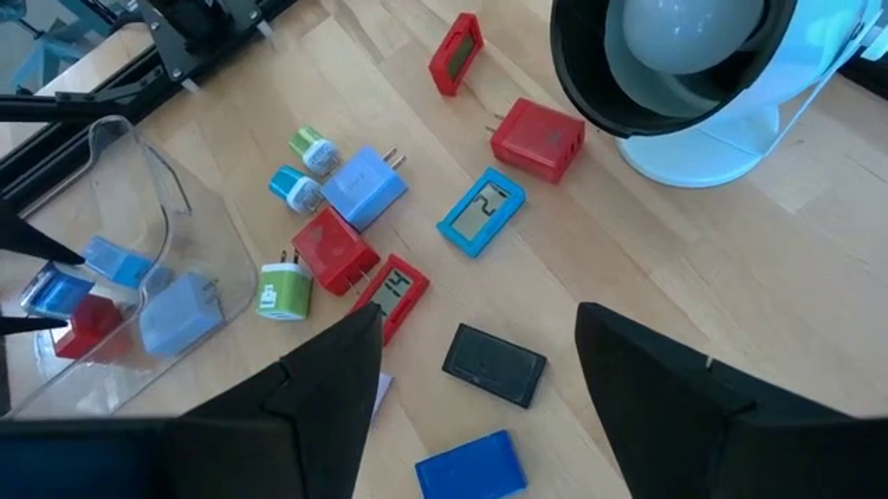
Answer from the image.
Along the line the hand is pointing, how far ahead of the fingertips does the red block at x=540, y=139 lie, in millimeters?
Answer: 242
The green-capped adapter - right of the hand or not? Return a boolean.
Answer: False
Move the end effector until it points at the black block at x=496, y=366 — how far in each direction, sideways and vertical, in millimeters?
Answer: 24 to the right, 120 down
The teal-framed block at x=482, y=212 or the blue block at x=472, y=466: which one is nearer the fingertips?
Answer: blue block
what's the forward distance to the green-capped adapter from the fingertips along the gripper's axis
In millimeters, please.
Answer: 214
What forward advance puts the fingertips level with the black block at x=496, y=366, in millimeters?
Answer: 151
How far should the hand move laterally to line up with the red block at x=540, y=139, in millimeters?
Answer: 61 to the right
Which direction along the image's vertical axis must the gripper shift to point at the red block at x=540, y=139?
Answer: up
